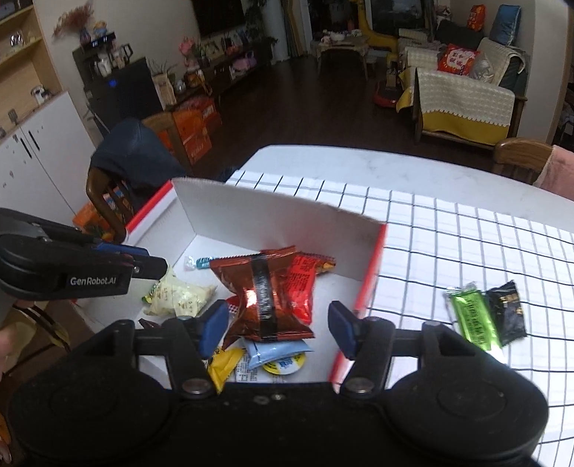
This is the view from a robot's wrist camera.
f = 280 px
[request] Find the distance between point (463, 60) and the camera. In cm, please. Tell me briefly.
[reply] Roughly 154 centimetres from the viewpoint.
[request] distance camera point (147, 111)
In cm, please. Tell me briefly.
[reply] About 183 centimetres.
[request] How much farther off is point (304, 295) than point (432, 348), in cm? Tell me briefly.
[reply] 21 centimetres.
[request] Tell me how far into the scene point (68, 139) sits, measured from the camera. In cm, please. Answer in a sentence.
[reply] I'd estimate 126 centimetres.
[request] Quick one: depth of point (388, 355), in cm? Tell me briefly.
[reply] 7 centimetres.
[request] What is the distance between the camera and point (418, 78), in cm? Tell me briefly.
[reply] Estimated at 139 centimetres.
